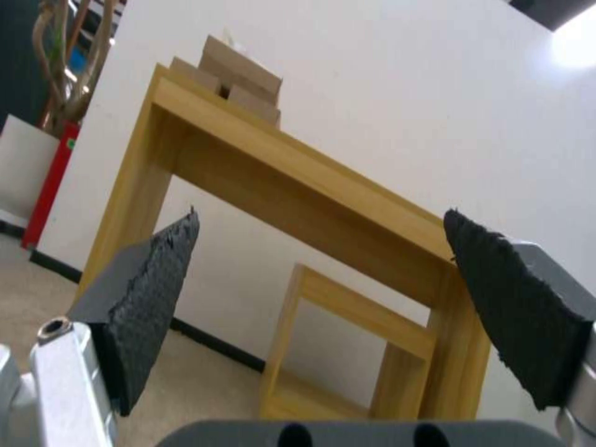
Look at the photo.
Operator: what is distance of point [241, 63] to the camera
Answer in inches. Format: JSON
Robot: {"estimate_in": 43.2}
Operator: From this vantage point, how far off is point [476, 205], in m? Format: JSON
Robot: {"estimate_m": 1.807}
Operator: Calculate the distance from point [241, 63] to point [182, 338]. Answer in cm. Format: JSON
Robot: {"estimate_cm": 103.7}
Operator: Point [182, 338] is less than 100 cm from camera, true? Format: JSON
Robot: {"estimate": false}
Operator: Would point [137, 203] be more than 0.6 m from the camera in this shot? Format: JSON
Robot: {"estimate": true}
